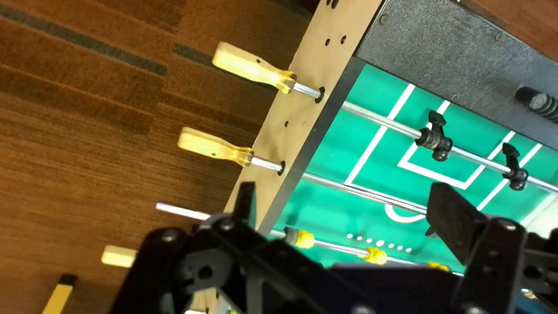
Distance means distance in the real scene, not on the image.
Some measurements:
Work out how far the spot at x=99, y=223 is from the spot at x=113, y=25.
About 0.99 meters.
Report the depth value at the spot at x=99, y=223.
About 1.65 meters.
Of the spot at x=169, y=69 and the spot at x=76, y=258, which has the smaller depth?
The spot at x=169, y=69.
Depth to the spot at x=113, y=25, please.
About 1.20 meters.
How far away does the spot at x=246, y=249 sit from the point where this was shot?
About 0.10 meters.
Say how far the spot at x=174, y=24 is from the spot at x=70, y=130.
About 0.67 meters.
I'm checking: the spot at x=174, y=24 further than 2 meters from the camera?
No.
